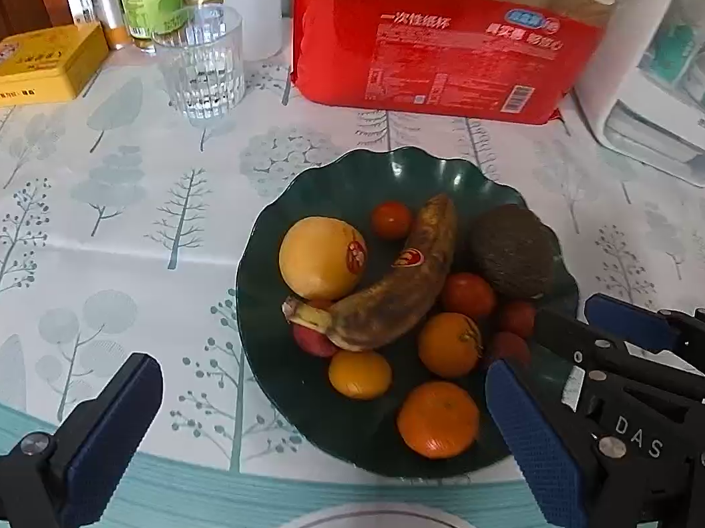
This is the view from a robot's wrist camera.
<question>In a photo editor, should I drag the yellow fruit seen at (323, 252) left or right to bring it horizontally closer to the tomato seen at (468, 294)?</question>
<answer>right</answer>
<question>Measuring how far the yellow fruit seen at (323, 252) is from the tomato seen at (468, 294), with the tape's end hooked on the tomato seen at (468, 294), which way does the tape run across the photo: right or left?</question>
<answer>left</answer>
